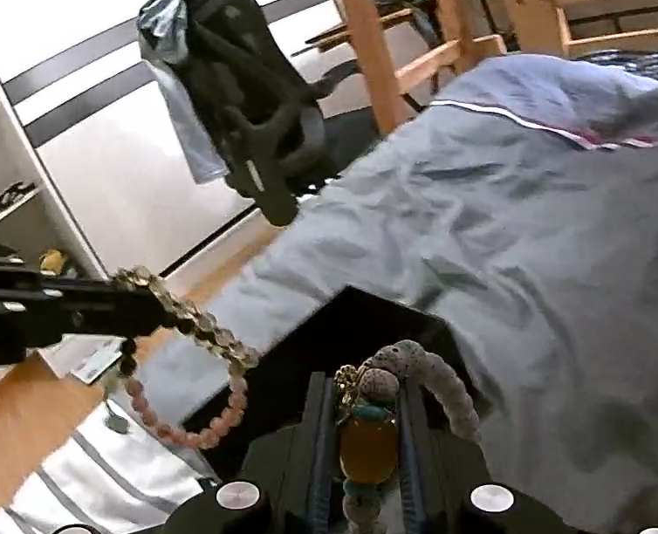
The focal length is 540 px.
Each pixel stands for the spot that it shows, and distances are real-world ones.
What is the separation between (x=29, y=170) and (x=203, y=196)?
0.81 metres

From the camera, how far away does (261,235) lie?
8.224ft

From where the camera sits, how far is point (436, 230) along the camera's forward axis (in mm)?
497

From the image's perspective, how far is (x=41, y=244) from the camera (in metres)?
2.13

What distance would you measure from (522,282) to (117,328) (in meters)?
0.32

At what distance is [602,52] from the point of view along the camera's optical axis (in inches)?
32.70

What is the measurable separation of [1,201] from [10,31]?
69.5 centimetres

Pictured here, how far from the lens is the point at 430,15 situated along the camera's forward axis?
1.84m

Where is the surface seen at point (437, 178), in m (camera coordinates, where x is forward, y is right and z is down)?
(0.553, 0.113, -0.093)

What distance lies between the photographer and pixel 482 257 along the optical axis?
0.47m

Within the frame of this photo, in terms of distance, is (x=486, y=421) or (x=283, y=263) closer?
(x=486, y=421)

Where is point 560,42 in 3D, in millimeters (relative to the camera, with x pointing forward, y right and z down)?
(880, 426, -422)

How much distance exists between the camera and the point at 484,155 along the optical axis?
1.843 feet

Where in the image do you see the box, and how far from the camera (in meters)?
(367,330), 0.432 meters

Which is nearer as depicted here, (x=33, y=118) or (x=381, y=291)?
(x=381, y=291)

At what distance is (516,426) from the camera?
0.31 meters

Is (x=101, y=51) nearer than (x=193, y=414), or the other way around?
(x=193, y=414)

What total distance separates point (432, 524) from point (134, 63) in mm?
2391

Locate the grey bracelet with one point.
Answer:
[436,378]
